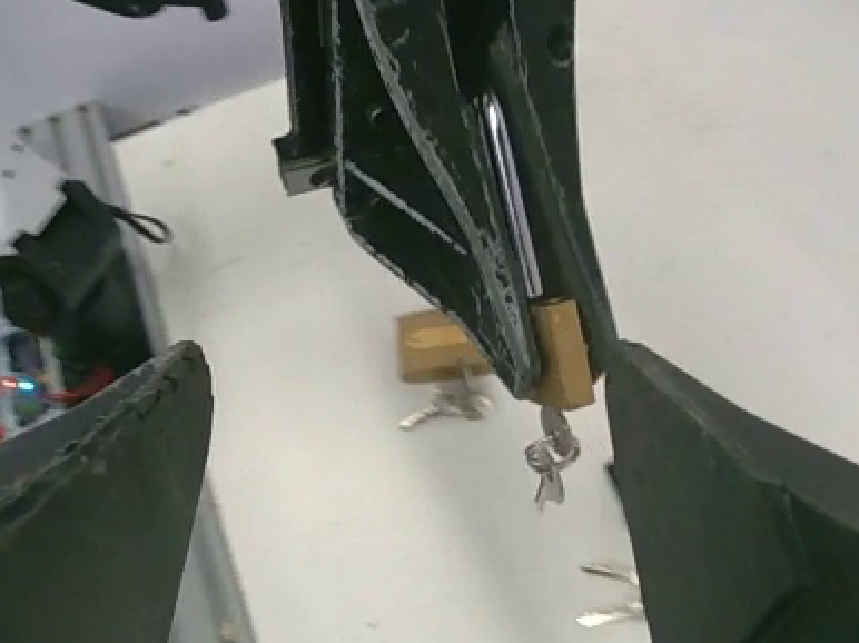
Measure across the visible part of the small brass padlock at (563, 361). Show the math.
Physical span ≈ 2.5 cm
Endpoints: (563, 301), (563, 410)
Apparent span = 410 − 301 = 109 px
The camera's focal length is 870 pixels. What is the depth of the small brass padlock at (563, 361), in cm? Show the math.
Depth = focal length × physical span ÷ apparent span = 870 × 2.5 ÷ 109 = 20.0 cm
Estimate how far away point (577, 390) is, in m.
0.20
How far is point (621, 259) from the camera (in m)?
0.63
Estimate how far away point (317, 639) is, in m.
0.49
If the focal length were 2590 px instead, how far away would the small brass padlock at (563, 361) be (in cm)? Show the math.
Depth = focal length × physical span ÷ apparent span = 2590 × 2.5 ÷ 109 = 59.4 cm
